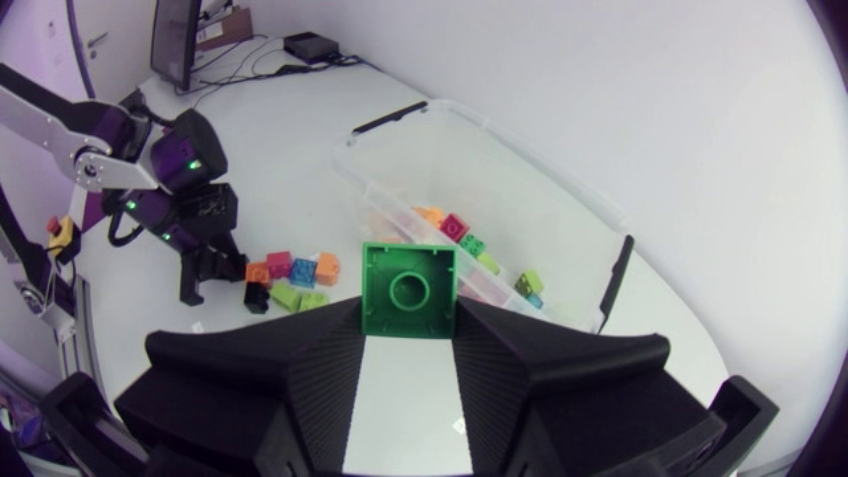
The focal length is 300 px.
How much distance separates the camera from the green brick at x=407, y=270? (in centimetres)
9.9
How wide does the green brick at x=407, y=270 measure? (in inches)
1.2
